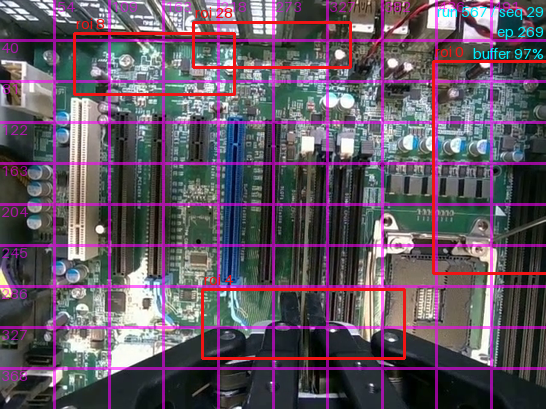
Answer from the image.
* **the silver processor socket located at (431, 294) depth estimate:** 19.3cm
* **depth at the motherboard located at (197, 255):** 19.0cm
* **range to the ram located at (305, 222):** 17.8cm
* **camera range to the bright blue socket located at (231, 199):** 18.4cm
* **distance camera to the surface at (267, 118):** 18.7cm
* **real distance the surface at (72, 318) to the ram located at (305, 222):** 14.4cm
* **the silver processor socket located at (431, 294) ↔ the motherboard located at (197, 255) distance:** 13.6cm
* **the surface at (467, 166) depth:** 19.0cm
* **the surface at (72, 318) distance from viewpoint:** 19.1cm
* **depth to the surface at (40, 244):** 17.9cm
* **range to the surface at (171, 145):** 18.4cm
